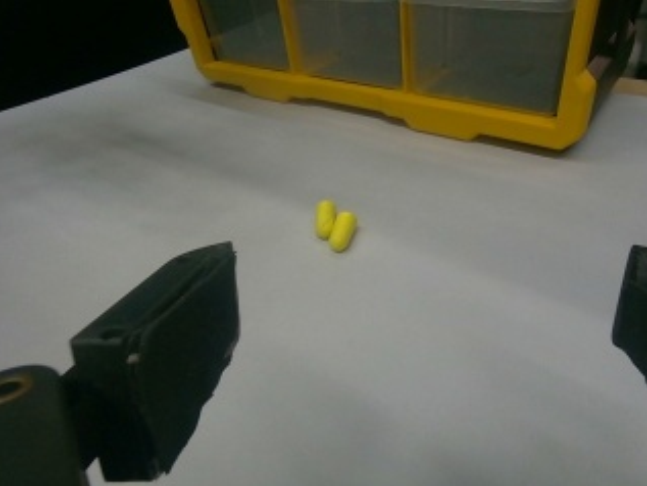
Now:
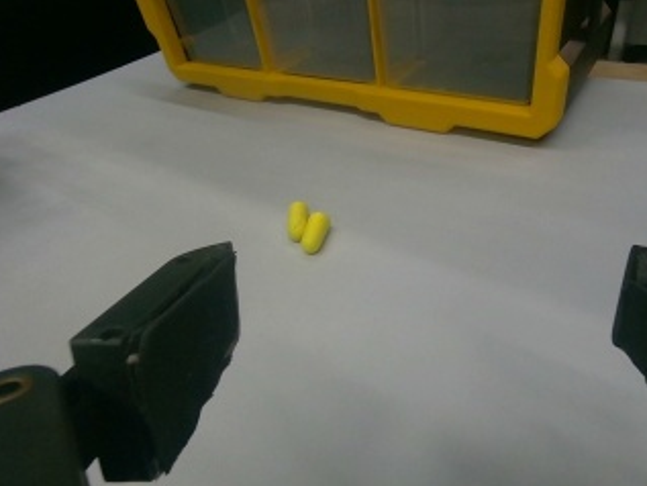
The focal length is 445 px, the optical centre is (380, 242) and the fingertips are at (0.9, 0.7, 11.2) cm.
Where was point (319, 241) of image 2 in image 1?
[347, 240]
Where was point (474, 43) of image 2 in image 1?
[503, 55]
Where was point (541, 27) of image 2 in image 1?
[572, 41]
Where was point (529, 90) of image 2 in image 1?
[555, 103]
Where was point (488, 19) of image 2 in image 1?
[518, 31]
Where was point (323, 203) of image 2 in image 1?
[349, 203]
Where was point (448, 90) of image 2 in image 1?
[473, 99]
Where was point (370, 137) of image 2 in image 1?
[395, 142]
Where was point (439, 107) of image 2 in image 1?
[465, 115]
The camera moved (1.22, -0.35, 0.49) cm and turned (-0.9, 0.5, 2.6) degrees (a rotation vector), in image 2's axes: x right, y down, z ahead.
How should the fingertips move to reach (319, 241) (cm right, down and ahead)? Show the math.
In image 1: (347, 240)
Lens distortion: small
Corrected for the turn = (347, 240) rotated by (0.9, -0.5, -2.6) degrees = (343, 235)
Parallax in x = 343 - 319 = 24 px
Pixels from centre = 343 - 380 = -37 px
Depth = (focal length * move right - pixels from centre * move ahead) / parallax = (445 * 1.22 - (-37) * 0.49) / 24 = (542.9 - (-18.13)) / 24 = 561.03 / 24 = 23.4 cm
Right of the camera = (x - centre x) * depth / focal length = (319 - 380) * 23.4 / 445 = -3.2 cm
Down from the camera = (y - centre y) * depth / focal length = (241 - 242) * 23.4 / 445 = -0.1 cm
From the fingertips = (right, down, depth) - fingertips = (-3.2, -0.1, 23.4) - (0.9, 0.7, 11.2) = (-4.1, -0.8, 12.2) cm
Between the fingers? no
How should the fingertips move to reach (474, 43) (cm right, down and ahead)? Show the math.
In image 1: (503, 55)
Lens distortion: small
Corrected for the turn = (503, 55) rotated by (0.9, -0.5, -2.6) degrees = (491, 42)
Parallax in x = 491 - 474 = 17 px
Pixels from centre = 491 - 380 = 111 px
Depth = (focal length * move right - pixels from centre * move ahead) / parallax = (445 * 1.22 - 111 * 0.49) / 17 = (542.9 - 54.39) / 17 = 488.51 / 17 = 28.7 cm
Right of the camera = (x - centre x) * depth / focal length = (474 - 380) * 28.7 / 445 = 6.1 cm
Down from the camera = (y - centre y) * depth / focal length = (43 - 242) * 28.7 / 445 = -12.8 cm
From the fingertips = (right, down, depth) - fingertips = (6.1, -12.8, 28.7) - (0.9, 0.7, 11.2) = (5.2, -13.5, 17.5) cm
Between the fingers? no
